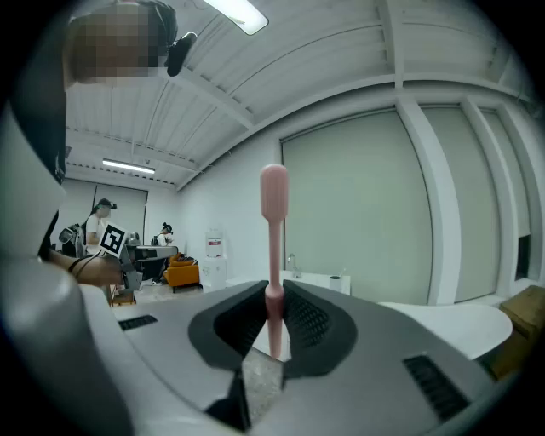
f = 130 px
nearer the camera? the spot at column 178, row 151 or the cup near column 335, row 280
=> cup near column 335, row 280
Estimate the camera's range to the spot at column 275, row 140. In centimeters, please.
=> 164.4
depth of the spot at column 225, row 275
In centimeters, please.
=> 191.0
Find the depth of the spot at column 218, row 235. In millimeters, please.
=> 1958
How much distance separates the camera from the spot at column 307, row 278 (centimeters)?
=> 112.0
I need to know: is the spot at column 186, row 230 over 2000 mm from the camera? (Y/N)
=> Y
